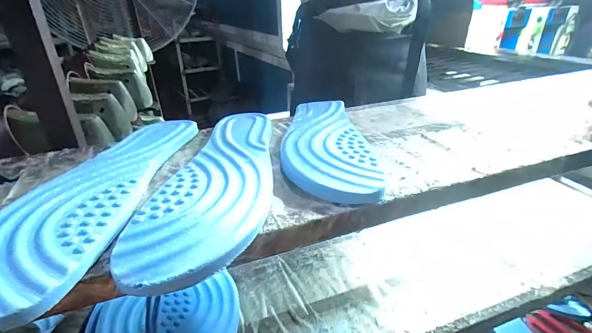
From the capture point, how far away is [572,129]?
322 millimetres

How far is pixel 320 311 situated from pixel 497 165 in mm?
258

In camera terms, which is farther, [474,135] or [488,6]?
[488,6]

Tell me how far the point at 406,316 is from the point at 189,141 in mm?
321

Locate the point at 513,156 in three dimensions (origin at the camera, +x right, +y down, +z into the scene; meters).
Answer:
(0.187, -0.008, 0.274)

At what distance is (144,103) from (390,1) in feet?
1.794

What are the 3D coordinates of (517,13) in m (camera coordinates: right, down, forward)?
(1.214, -0.837, 1.744)

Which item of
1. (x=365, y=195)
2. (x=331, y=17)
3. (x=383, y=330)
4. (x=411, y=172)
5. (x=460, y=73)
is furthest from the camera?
(x=460, y=73)

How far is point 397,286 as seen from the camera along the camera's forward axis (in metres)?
0.427

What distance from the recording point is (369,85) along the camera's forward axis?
728 millimetres

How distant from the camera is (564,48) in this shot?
1.984 meters

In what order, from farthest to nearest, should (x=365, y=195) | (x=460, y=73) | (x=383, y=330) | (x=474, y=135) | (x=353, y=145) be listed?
1. (x=460, y=73)
2. (x=383, y=330)
3. (x=474, y=135)
4. (x=353, y=145)
5. (x=365, y=195)

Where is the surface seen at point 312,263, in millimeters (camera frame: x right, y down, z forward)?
(24, 138, 456)

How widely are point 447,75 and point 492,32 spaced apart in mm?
508

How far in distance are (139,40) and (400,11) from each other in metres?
0.837

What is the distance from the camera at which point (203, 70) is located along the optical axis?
2502 millimetres

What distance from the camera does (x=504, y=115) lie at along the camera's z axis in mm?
368

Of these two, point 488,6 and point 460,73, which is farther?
point 488,6

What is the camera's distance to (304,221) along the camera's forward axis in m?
0.207

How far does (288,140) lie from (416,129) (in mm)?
141

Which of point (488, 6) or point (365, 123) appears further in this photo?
point (488, 6)

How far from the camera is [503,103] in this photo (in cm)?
40.3

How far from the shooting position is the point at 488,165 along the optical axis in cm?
26.0
